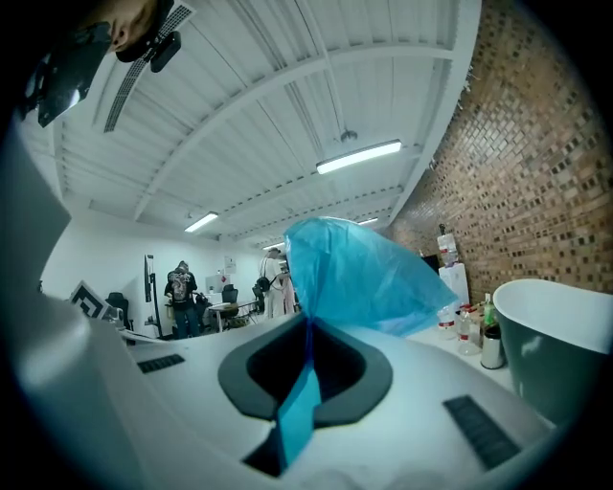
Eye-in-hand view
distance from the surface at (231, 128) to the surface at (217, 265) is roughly 3.78m
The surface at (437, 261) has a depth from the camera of 2.10m.
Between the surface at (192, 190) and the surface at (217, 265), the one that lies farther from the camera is the surface at (217, 265).
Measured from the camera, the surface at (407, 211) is 3.10m away.
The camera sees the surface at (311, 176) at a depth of 2.45m.
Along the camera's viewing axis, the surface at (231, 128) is 1.31m out.
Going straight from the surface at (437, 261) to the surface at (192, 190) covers 4.65m.
